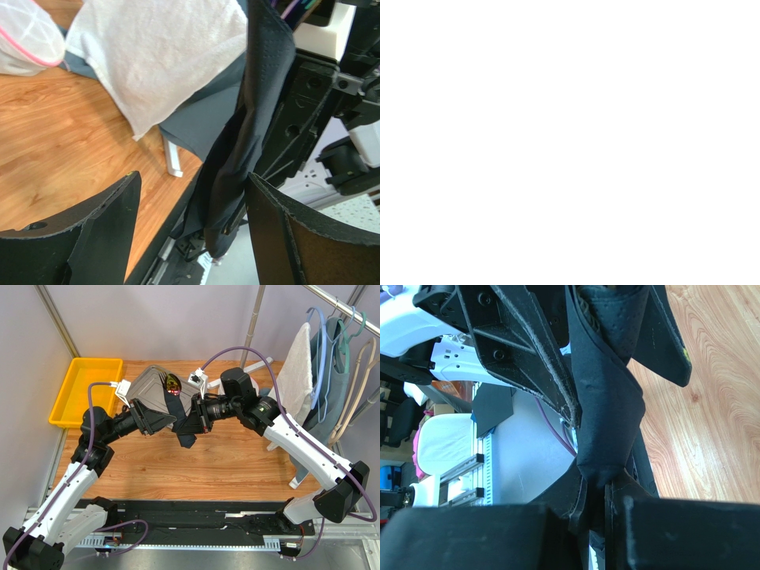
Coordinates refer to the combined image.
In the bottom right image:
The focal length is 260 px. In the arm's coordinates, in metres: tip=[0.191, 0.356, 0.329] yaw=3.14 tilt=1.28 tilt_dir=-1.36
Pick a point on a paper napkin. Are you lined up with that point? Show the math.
Paper napkin: pixel (605, 403)
Where the gripper would land if lowered vertically: (716, 491)
Gap right in the image ~ 0.039 m (measured parallel to the ground, though from here the point appears left of the landing spot)
Gap up in the image ~ 0.006 m
Image right, in the arm's axes = (cos(yaw), sin(yaw)) = (cos(3.14), sin(3.14)) = (-1.000, 0.002)
Image up, in the arm's axes = (-sin(yaw), cos(yaw)) = (-0.002, -1.000)
Move = gap right * image right + gap up * image up = 0.039 * (-1.000, 0.002) + 0.006 * (-0.002, -1.000) = (-0.039, -0.006) m
Target = tip + move = (0.191, 0.356) + (-0.039, -0.006) = (0.152, 0.350) m
Length of the move = sqrt((-0.039)**2 + (-0.006)**2) = 0.039 m
Lined up (within 0.02 m)? 0.039 >= 0.02, so no
